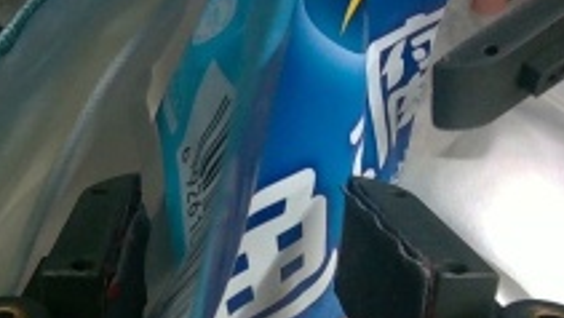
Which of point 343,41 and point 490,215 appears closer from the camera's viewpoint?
point 343,41

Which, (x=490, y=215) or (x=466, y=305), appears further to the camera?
(x=490, y=215)

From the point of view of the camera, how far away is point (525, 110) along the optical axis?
0.25m

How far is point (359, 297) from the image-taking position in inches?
3.68

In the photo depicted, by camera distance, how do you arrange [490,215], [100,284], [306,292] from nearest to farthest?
[100,284], [306,292], [490,215]

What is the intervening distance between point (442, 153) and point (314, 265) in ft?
0.50

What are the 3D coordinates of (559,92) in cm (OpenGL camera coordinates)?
(10.3, 2.4, -24.1)

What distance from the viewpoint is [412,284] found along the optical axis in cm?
7.7

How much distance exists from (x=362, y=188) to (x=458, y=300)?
0.091 feet

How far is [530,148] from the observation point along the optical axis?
0.25 m

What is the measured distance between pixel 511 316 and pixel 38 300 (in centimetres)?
5.8

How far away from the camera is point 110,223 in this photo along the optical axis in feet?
0.27

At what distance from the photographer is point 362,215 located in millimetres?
93

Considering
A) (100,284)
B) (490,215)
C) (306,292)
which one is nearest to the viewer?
(100,284)

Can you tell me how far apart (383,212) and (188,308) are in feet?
0.11

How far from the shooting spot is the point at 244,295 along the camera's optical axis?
89 millimetres

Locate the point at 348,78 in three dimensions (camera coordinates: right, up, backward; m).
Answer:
(0.010, 0.012, -0.091)

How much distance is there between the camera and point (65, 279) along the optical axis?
69 millimetres

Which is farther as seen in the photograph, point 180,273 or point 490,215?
point 490,215

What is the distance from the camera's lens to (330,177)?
9.7 centimetres

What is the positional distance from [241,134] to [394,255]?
2.7cm

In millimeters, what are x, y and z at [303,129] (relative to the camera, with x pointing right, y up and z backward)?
(3, 4, -86)

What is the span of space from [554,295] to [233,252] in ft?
0.61
